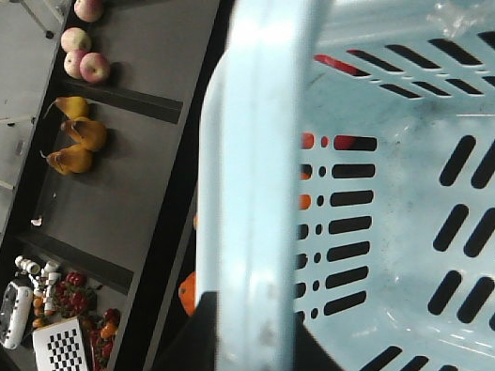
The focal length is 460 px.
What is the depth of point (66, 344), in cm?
105.8
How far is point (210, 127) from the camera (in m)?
0.19
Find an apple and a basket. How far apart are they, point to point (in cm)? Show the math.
Apple: pixel (95, 66), depth: about 120.3 cm
Basket: pixel (416, 253), depth: about 29.8 cm
Offset across the image: about 62.6 cm
Depth offset = 120.3 - 29.8 = 90.5 cm
Distance = sqrt(offset across the image^2 + depth offset^2) = sqrt(62.6^2 + 90.5^2) = 110.0 cm
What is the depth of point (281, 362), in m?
0.08
